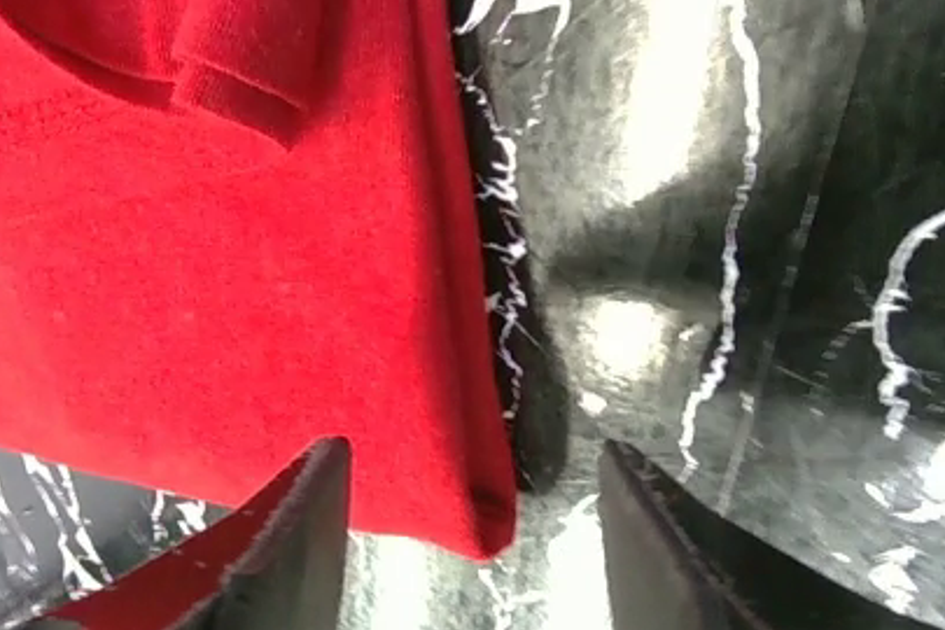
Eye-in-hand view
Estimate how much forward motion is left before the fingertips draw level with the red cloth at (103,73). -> approximately 61 mm
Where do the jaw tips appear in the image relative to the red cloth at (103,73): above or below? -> below
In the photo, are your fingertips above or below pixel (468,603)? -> above
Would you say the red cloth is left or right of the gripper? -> left
